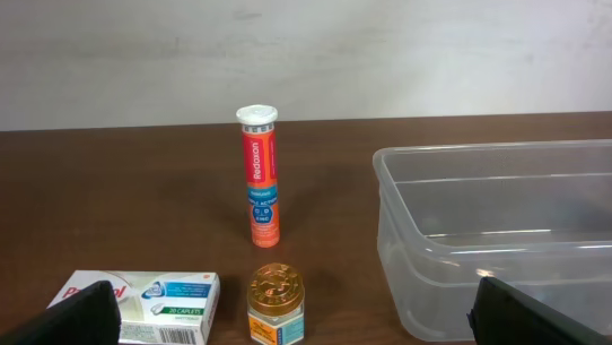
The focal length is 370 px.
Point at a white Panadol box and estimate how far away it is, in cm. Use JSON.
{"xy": [166, 300], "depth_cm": 26.6}
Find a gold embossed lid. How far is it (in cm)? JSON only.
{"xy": [277, 292], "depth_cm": 24.6}
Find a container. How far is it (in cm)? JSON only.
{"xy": [532, 214], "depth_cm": 35.4}
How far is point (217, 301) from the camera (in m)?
0.301
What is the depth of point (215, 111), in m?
0.612
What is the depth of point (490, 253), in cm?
20.7
